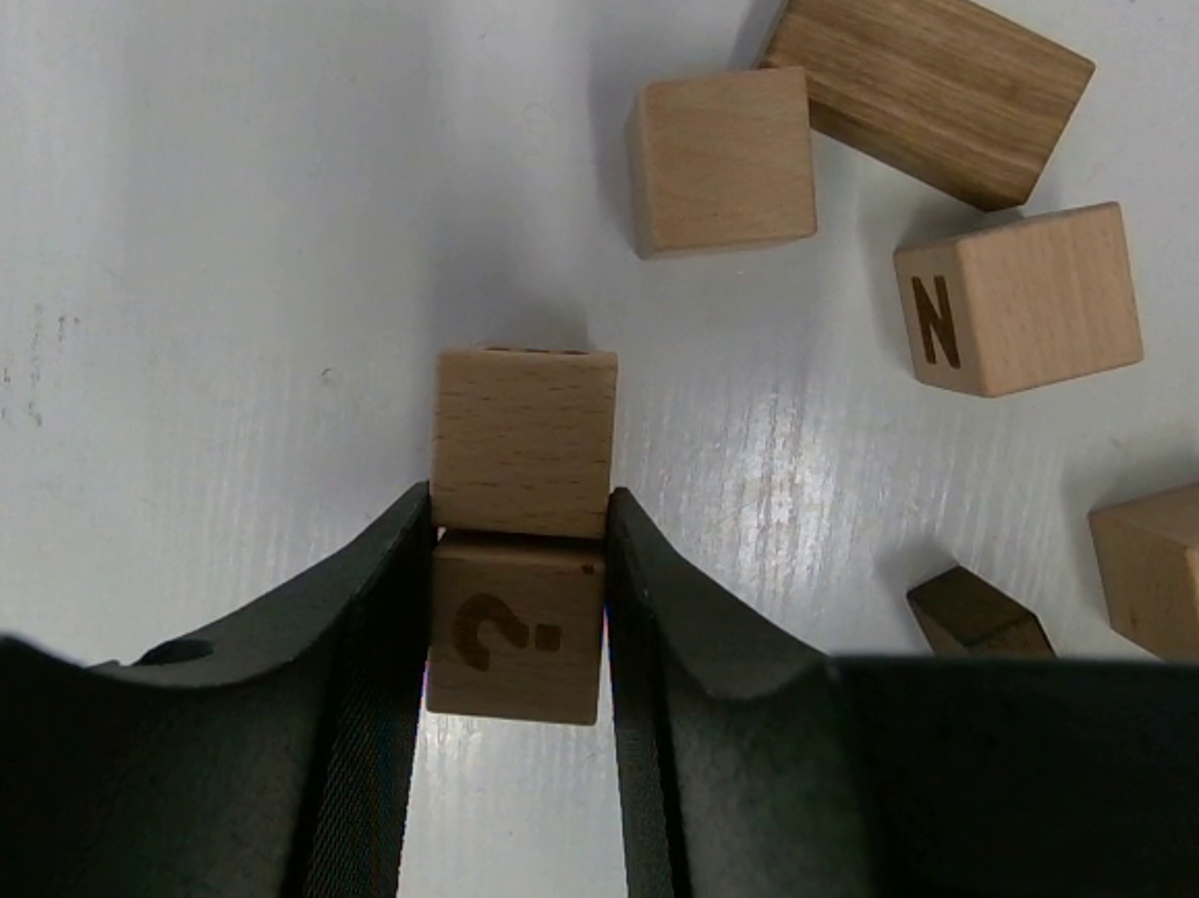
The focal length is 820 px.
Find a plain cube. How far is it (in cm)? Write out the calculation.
Position in the image: (718, 142)
Opposite edges: (633, 170), (809, 153)
Size in pixels = √((809 - 633)² + (170 - 153)²) = 177 px
Physical size ≈ 3.1 cm
Depth = focal length · physical size / size in pixels = 820 · 3.1 / 177 = 14.4 cm
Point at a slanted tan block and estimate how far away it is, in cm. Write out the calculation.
Position in the image: (932, 83)
Opposite edges: (783, 11), (1054, 143)
Size in pixels = √((1054 - 783)² + (143 - 11)²) = 301 px
Physical size ≈ 5.8 cm
Depth = focal length · physical size / size in pixels = 820 · 5.8 / 301 = 15.8 cm
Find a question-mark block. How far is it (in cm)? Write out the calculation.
Position in the image: (517, 602)
Opposite edges: (509, 719), (522, 537)
Size in pixels = √((522 - 509)² + (719 - 537)²) = 182 px
Physical size ≈ 3.0 cm
Depth = focal length · physical size / size in pixels = 820 · 3.0 / 182 = 13.5 cm
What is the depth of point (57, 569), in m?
0.18
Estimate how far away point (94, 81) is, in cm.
16.9
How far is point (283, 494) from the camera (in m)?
0.18
